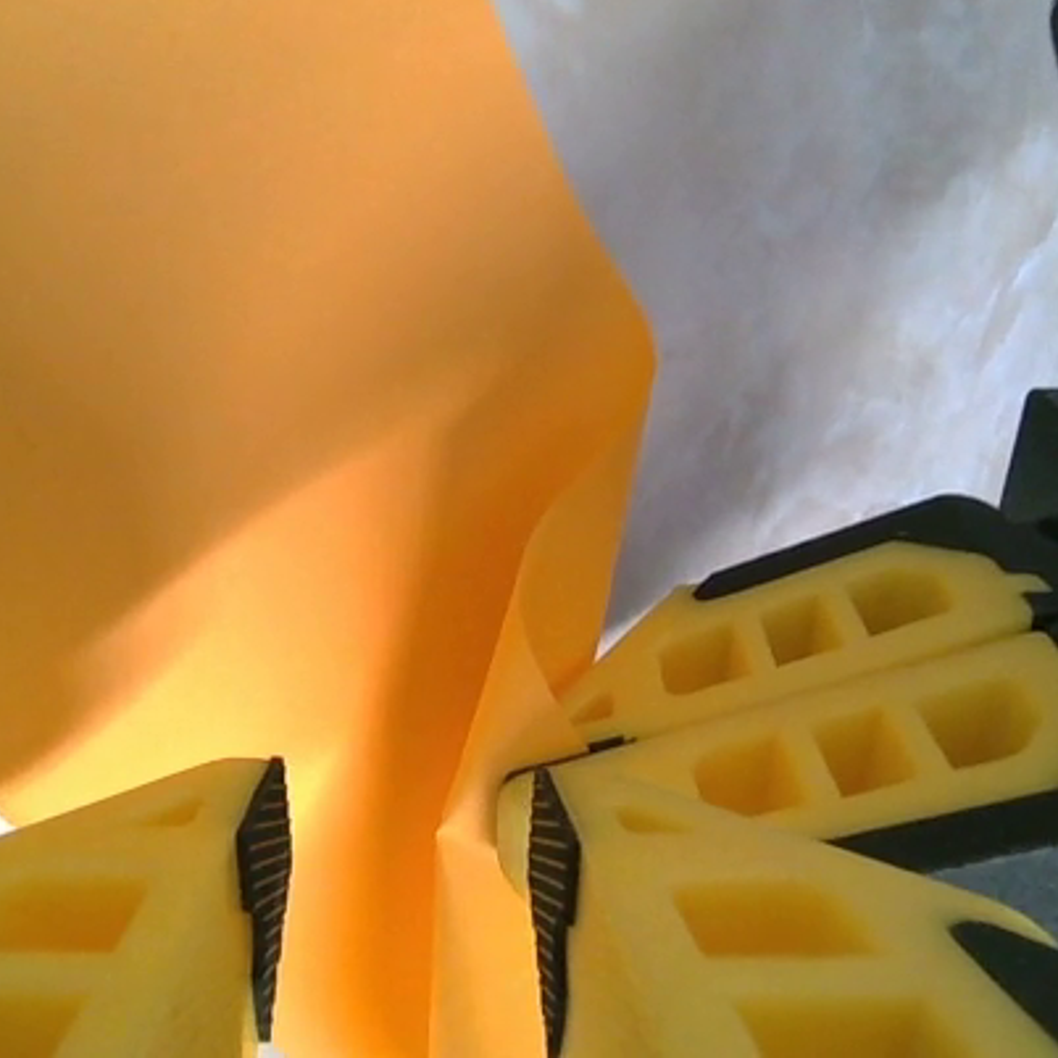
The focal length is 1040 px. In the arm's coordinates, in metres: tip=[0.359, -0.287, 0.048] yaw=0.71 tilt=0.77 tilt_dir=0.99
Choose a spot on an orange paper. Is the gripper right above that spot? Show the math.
Orange paper: at (109, 319)
Going straight down, the gripper lands at: (214, 682)
Gap right in the image ≈ -0.010 m
Gap up in the image ≈ 0.043 m
Image right, in the arm's axes = (cos(yaw), sin(yaw)) = (cos(0.71), sin(0.71)) = (0.758, 0.652)
Image up, in the arm's axes = (-sin(yaw), cos(yaw)) = (-0.652, 0.758)
Move = gap right × image right + gap up × image up = -0.010 × (0.758, 0.652) + 0.043 × (-0.652, 0.758) = (-0.036, 0.026) m
Target = tip + move = (0.359, -0.287) + (-0.036, 0.026) = (0.323, -0.261) m
Distance to move = √((-0.036)² + 0.026²) = 0.044 m
Lined up (within 0.02 m)? 0.044 ≥ 0.02, so no
